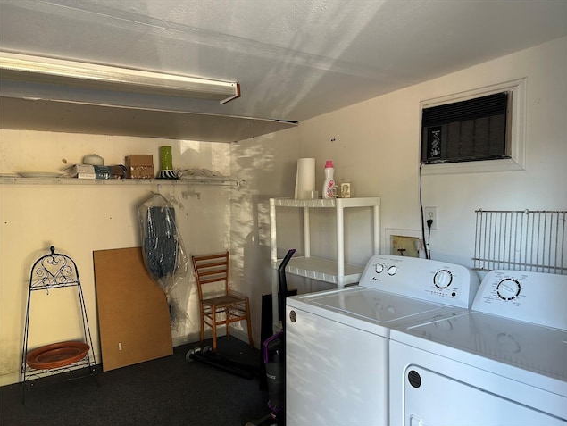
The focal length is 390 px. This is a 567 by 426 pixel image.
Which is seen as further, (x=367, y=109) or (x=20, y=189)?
(x=20, y=189)

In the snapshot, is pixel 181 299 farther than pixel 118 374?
Yes

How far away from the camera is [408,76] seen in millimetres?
2006

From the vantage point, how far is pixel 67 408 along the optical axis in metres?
2.69

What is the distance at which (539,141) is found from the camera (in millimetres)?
1650

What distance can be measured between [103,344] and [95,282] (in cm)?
52

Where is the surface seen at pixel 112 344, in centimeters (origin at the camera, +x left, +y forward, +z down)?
(145, 329, 111)

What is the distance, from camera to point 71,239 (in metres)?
3.30

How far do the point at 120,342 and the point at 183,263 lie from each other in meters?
0.84

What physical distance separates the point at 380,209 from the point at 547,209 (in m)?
0.90

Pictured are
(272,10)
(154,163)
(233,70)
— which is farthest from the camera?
(154,163)

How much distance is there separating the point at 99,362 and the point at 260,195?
202cm

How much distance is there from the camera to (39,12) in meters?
1.27

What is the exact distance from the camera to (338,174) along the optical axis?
2699 mm

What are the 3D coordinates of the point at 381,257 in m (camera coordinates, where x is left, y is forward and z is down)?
(-0.55, 2.19, 0.25)

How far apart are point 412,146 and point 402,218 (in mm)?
407

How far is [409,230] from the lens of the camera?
7.24ft

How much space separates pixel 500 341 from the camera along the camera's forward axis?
131cm

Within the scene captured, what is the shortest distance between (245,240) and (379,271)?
195cm

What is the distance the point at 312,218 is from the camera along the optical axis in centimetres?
297

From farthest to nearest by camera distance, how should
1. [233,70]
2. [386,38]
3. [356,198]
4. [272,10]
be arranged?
[356,198] → [233,70] → [386,38] → [272,10]

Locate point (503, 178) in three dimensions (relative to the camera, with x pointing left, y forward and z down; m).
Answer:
(-1.00, 1.79, -0.16)

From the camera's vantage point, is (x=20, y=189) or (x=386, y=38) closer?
(x=386, y=38)
